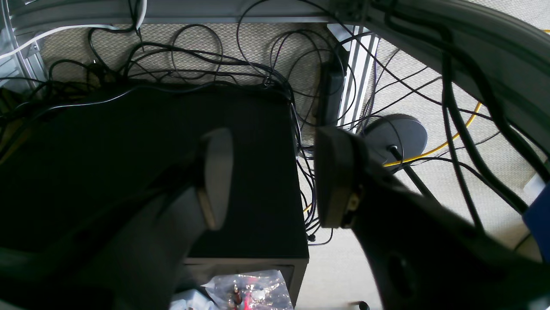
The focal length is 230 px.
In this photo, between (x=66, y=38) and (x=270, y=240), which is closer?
(x=270, y=240)

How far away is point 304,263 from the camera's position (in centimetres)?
26.7

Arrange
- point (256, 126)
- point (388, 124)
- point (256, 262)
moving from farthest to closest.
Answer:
1. point (388, 124)
2. point (256, 126)
3. point (256, 262)

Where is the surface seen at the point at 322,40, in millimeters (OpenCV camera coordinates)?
(114, -273, 556)

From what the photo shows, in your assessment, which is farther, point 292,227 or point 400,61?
point 400,61

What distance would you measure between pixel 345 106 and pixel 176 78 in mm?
462

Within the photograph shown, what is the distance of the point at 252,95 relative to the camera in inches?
23.73

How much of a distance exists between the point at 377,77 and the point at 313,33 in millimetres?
209

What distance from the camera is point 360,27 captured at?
0.522 m

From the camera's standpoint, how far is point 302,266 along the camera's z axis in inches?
10.65

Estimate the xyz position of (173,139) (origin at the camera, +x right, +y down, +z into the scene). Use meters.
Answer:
(-0.189, -0.028, 0.439)

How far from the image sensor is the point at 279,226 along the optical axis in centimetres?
29.4

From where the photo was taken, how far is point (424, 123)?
69.6cm

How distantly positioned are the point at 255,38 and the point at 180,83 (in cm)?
23.1

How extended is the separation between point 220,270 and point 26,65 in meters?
0.744

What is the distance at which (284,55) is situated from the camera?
1.908 feet

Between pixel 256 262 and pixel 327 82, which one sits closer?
pixel 256 262

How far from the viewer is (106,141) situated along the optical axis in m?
0.430

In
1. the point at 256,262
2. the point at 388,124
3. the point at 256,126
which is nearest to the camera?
the point at 256,262

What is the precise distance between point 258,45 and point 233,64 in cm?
7.9

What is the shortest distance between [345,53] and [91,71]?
0.656 m

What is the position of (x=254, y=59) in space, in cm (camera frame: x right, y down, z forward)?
(-5.0, -24.1, 59.2)

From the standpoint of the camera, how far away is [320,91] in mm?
618
